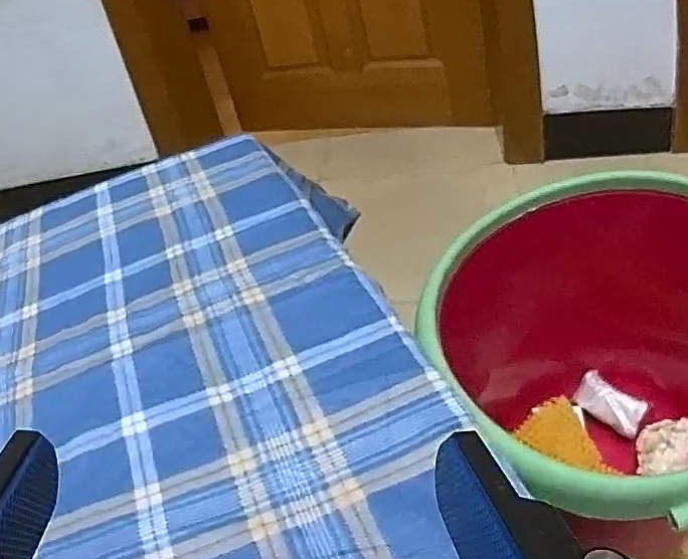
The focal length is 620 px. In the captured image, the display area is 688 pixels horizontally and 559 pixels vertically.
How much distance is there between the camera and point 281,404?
0.299 metres

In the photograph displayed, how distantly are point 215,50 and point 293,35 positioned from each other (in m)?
0.257

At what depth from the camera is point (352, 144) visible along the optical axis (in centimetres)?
170.1

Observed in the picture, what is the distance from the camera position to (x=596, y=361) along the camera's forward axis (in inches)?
20.61

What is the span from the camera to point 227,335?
1.136 feet

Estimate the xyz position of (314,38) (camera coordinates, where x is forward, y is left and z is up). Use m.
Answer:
(1.637, 0.069, 0.667)

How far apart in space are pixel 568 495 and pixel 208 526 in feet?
0.547

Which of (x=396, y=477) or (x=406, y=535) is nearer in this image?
(x=406, y=535)

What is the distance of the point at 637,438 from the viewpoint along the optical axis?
0.511 metres

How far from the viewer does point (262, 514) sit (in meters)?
0.251

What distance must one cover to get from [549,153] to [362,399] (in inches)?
51.98

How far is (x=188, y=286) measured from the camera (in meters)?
0.391

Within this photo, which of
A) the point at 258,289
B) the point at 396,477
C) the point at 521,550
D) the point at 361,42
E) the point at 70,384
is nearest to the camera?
the point at 521,550

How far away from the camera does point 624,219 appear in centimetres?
42.3

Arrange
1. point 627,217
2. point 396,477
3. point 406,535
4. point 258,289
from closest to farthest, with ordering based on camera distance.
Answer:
1. point 406,535
2. point 396,477
3. point 258,289
4. point 627,217

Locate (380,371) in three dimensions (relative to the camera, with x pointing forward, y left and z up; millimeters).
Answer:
(307, -19, -46)

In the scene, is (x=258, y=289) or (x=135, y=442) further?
(x=258, y=289)

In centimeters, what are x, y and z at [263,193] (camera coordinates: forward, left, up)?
(47.1, 6.1, 6.6)

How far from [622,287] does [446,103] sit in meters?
1.277

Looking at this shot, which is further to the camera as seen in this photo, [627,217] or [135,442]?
[627,217]

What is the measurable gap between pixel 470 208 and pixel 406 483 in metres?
1.179

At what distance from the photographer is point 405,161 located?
158.2cm

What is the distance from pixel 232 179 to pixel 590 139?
1.191 m
